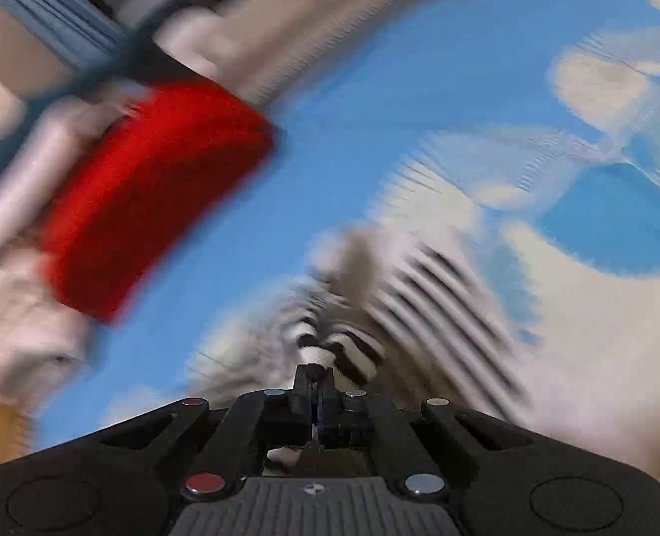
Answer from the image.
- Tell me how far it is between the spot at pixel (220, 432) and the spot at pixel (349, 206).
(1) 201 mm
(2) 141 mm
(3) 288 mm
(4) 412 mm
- (4)
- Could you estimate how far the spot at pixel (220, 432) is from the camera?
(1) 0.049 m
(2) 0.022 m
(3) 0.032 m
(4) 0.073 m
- (4)
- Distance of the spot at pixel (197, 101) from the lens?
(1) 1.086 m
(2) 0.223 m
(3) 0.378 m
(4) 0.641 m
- (4)
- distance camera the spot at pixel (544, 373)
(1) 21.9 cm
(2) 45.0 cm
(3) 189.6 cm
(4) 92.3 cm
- (1)
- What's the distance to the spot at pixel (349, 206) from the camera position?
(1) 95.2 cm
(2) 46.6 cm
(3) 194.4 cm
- (2)
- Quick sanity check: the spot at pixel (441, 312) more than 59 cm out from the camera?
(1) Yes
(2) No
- (2)
